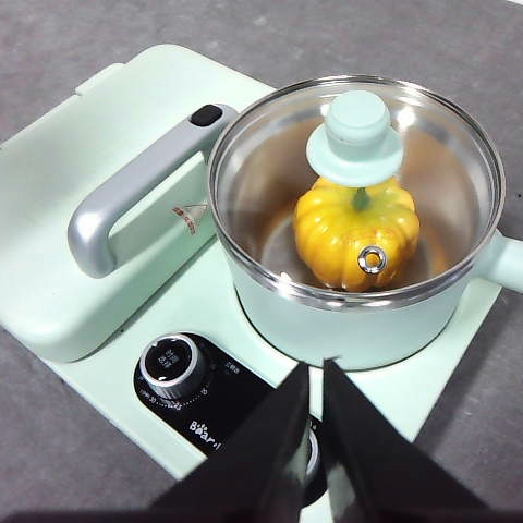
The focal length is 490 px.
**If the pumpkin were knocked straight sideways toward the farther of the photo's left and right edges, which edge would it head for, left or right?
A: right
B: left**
B

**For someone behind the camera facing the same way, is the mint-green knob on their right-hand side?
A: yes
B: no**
A

